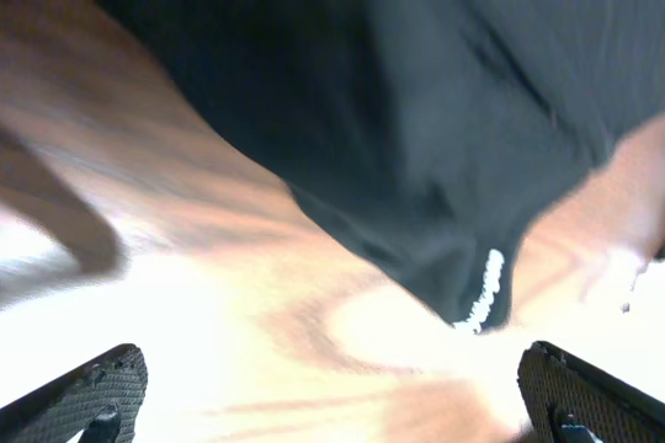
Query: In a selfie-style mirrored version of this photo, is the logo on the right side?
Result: no
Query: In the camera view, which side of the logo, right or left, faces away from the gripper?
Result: right
